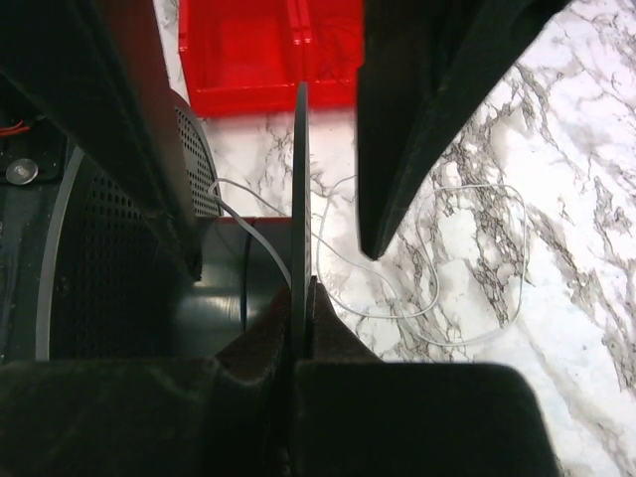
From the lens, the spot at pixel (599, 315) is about 0.385 m away.
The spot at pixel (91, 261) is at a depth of 0.114 m.
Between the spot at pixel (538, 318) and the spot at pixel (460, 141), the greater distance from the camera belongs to the spot at pixel (460, 141).
